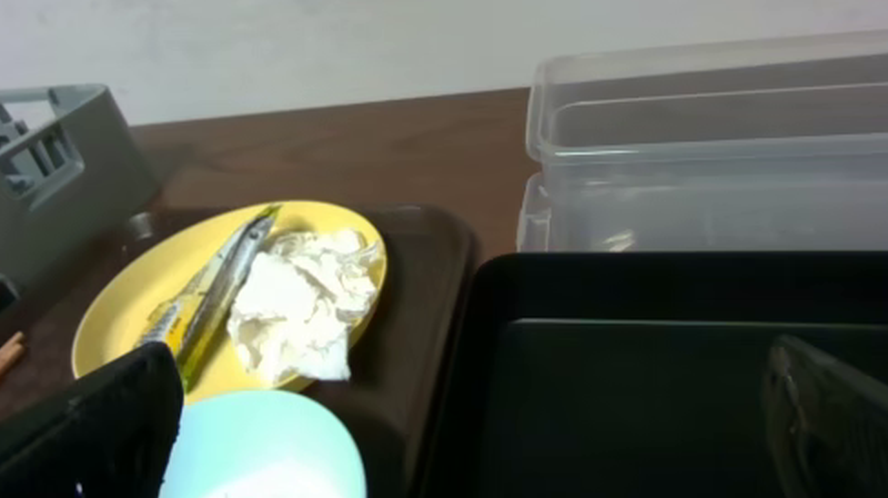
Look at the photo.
In the end effector's own frame, reaching the blue bowl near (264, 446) takes a move of 0.085m to the left, 0.142m down and 0.112m forward.
In the left-right direction, the yellow plate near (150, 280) is displaced from the claw by 0.208m to the left.
The camera is separated from the yellow plate by 0.393m.
